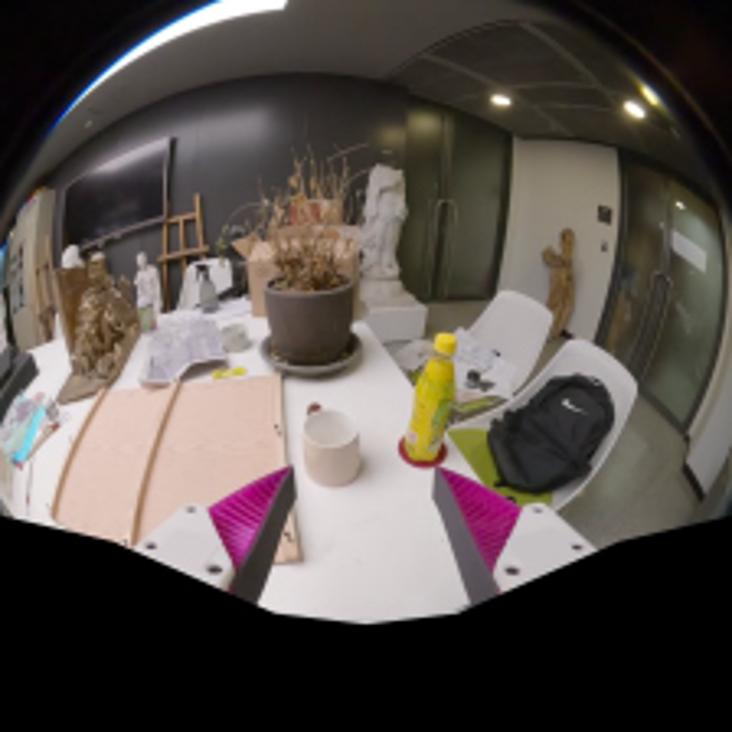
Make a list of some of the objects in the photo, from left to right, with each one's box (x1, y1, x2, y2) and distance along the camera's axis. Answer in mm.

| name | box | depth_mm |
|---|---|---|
| wooden easel | [157, 193, 209, 310] | 2110 |
| white chair | [176, 258, 232, 310] | 1707 |
| cardboard box | [248, 239, 359, 317] | 901 |
| gray plant pot | [265, 281, 353, 366] | 632 |
| white ceramic mug | [304, 405, 359, 487] | 443 |
| white statue | [359, 163, 408, 281] | 2136 |
| yellow bottle | [405, 333, 458, 461] | 392 |
| white chair | [467, 291, 552, 392] | 1248 |
| black backpack | [487, 376, 614, 493] | 723 |
| brown statue | [542, 229, 575, 340] | 2705 |

